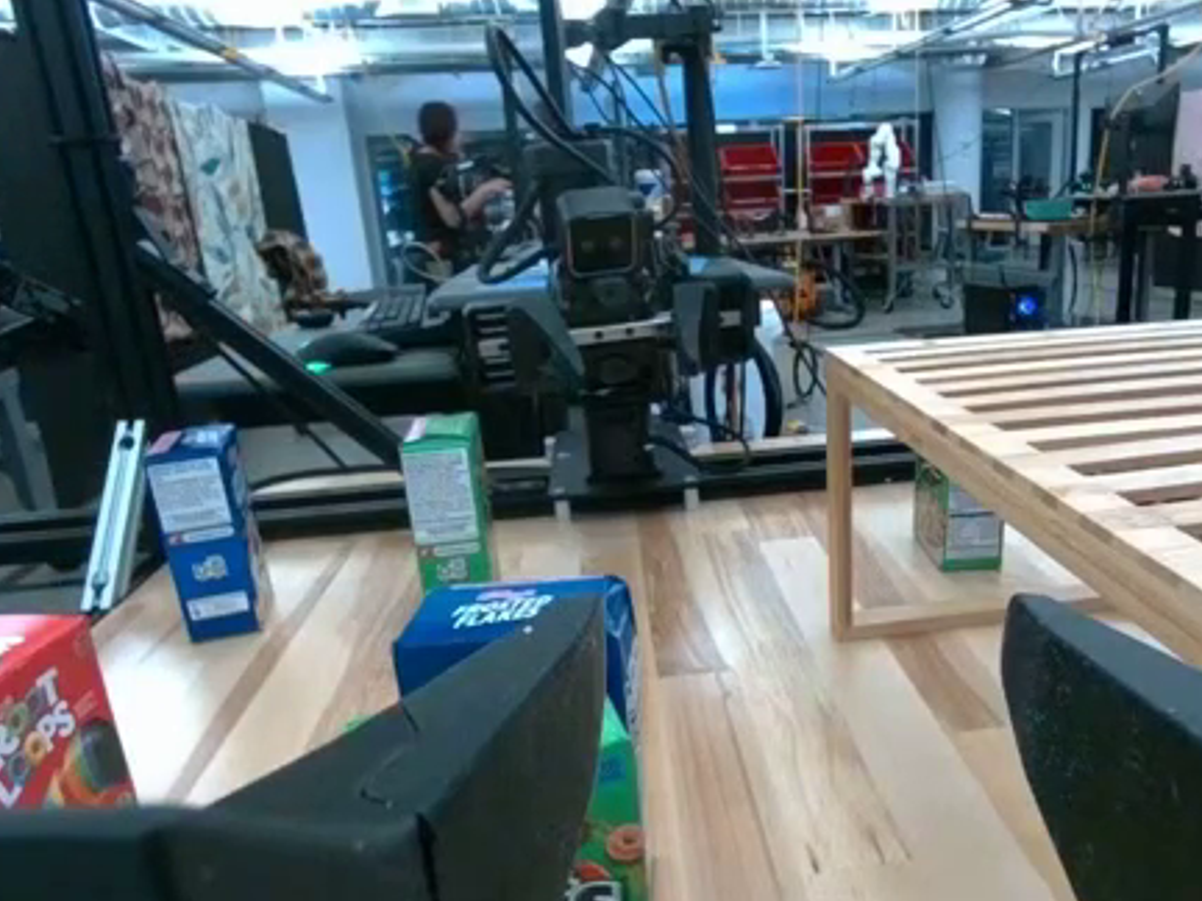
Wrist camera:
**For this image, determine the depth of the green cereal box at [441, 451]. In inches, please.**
21.4 inches.

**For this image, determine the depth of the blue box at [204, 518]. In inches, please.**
21.6 inches.

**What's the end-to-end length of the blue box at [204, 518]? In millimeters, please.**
130 millimeters.

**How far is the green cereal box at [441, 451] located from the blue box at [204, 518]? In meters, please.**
0.152 meters.

